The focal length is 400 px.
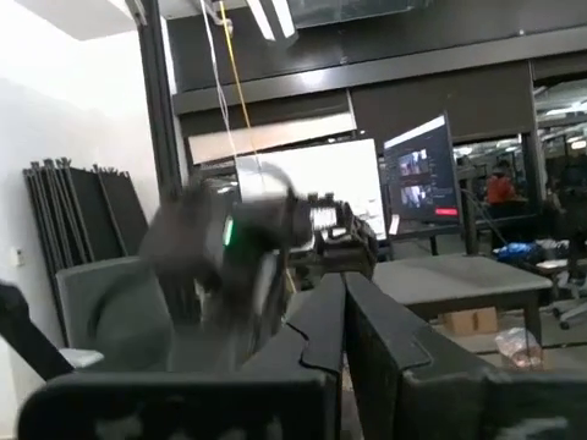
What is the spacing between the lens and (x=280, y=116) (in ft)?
12.350

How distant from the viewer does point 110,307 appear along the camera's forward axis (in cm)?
200.2

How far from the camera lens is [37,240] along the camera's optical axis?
2932 millimetres

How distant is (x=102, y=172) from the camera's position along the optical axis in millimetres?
3243

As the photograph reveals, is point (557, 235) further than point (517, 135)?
No

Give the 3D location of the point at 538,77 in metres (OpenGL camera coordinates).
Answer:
(2.239, 1.301, -3.494)

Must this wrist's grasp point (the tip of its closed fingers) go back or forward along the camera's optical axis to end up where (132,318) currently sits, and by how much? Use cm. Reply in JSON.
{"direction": "forward", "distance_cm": 196.5}

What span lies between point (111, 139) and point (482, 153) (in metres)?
3.355

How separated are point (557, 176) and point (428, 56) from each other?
5.250 feet

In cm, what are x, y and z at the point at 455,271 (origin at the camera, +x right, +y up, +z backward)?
(57.7, -18.5, -138.1)

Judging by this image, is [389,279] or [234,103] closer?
[389,279]

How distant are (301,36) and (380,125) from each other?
1131mm

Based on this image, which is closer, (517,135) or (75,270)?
(75,270)

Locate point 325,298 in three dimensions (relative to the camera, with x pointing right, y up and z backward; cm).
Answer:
(0.7, -1.7, -8.5)

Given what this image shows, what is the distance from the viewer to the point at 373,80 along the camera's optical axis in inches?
141.72

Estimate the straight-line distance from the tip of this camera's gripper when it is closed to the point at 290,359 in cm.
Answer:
5.1

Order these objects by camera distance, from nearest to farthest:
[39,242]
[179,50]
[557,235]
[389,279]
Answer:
[389,279] < [557,235] < [39,242] < [179,50]

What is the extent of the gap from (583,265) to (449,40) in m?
2.315

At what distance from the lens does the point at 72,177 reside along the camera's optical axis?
9.462ft

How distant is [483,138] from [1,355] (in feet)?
13.377

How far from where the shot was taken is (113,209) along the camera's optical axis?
126.51 inches

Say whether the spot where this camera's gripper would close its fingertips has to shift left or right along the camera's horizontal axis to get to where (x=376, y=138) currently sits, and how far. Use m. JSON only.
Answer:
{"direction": "right", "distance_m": 0.744}

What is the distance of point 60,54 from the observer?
10.969ft

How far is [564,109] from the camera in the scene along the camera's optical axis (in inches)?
136.74

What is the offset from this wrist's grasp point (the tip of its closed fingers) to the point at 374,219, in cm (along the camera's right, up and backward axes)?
(71.6, 2.4, -340.9)

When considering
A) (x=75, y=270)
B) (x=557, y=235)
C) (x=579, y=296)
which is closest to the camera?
(x=75, y=270)

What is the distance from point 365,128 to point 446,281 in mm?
2562
